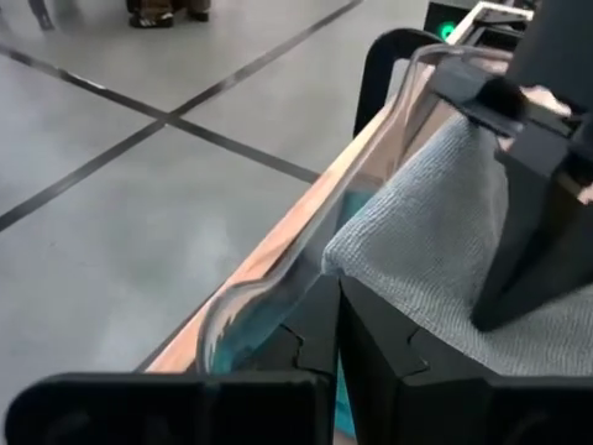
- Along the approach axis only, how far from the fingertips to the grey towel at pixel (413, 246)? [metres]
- approximately 0.064 m
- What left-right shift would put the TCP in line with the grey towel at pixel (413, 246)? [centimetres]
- right 3.5 cm
